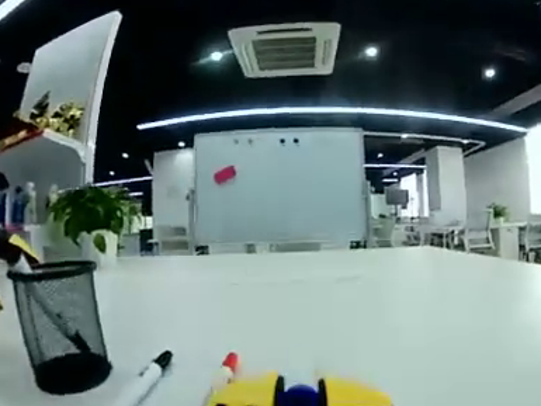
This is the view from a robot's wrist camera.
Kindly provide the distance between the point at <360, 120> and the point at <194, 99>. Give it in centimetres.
roughly 288.4 centimetres

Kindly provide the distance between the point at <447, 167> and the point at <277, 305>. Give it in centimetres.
roughly 659.2 centimetres

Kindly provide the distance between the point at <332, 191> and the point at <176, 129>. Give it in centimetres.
roughly 437.0 centimetres

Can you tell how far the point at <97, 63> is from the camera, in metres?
That's 1.231 metres.

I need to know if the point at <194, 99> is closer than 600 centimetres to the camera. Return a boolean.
true

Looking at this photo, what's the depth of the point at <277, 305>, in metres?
Roughly 0.420 metres from the viewpoint.

